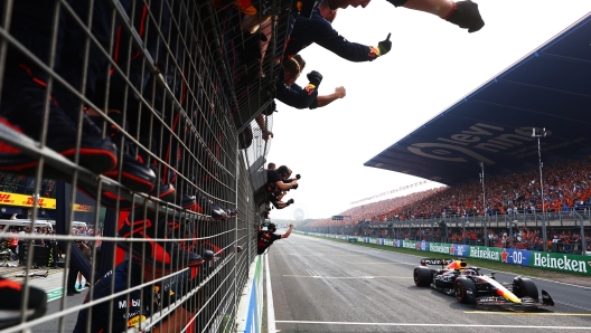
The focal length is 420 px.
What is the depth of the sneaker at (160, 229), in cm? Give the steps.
Edges: (119, 223), (203, 261)
Physical size across the view ~ 28.9 cm
Apparent size = sqrt((203 - 119)**2 + (261 - 223)**2) = 92 px
Depth = focal length * physical size / apparent size = 420 * 28.9 / 92 = 131.9 cm
